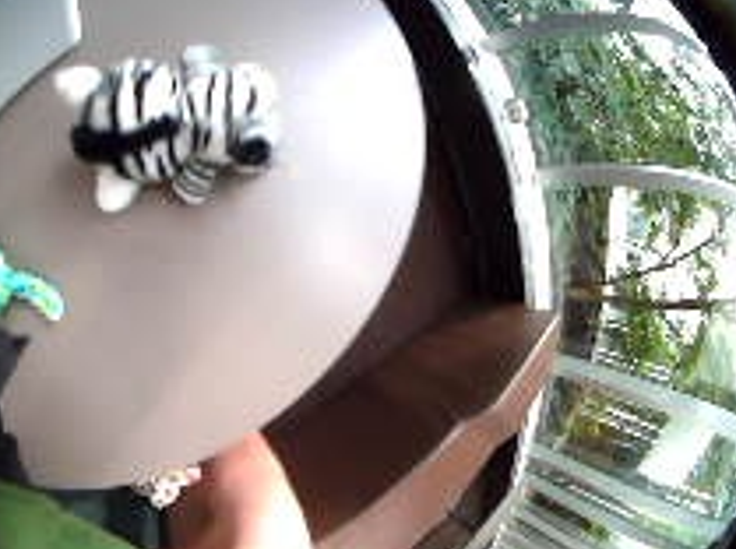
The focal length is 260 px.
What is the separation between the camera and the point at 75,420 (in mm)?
125

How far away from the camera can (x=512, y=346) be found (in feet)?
2.875

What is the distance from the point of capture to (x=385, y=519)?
50.6 cm

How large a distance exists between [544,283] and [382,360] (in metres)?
0.922

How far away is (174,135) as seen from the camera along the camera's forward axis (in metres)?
0.139

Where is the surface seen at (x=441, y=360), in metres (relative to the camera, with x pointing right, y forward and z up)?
(0.272, 0.920, -0.299)

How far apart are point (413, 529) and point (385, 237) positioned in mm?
902

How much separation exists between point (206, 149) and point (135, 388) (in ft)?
0.732

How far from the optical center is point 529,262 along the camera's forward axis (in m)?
1.051

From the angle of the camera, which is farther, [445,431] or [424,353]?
[424,353]

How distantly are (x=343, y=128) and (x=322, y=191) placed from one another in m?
0.086

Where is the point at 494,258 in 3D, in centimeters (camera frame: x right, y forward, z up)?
(59.1, 121.1, 8.1)

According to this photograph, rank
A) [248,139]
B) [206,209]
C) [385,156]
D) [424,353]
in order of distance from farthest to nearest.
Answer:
[424,353]
[385,156]
[206,209]
[248,139]

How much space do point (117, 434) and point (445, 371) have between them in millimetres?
886

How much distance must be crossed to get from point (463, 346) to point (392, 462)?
0.516 metres

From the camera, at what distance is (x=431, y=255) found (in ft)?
3.725

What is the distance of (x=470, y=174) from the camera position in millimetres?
1100

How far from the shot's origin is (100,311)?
15.1cm

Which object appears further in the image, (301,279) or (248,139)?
(301,279)

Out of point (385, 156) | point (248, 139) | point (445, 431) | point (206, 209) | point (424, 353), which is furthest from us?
point (424, 353)

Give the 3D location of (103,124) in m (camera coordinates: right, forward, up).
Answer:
(-0.157, 0.101, 0.104)

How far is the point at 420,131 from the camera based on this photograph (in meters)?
0.376

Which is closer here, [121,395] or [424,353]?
[121,395]
